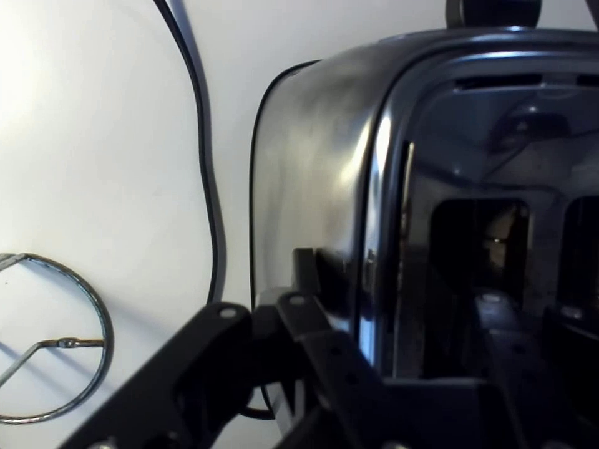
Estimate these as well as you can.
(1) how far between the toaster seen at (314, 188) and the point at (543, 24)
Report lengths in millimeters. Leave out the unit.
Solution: 260
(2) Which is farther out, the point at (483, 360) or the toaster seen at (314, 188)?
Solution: toaster seen at (314, 188)
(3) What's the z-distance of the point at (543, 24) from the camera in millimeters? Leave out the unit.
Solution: 331
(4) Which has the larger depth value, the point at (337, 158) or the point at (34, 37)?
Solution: point at (34, 37)
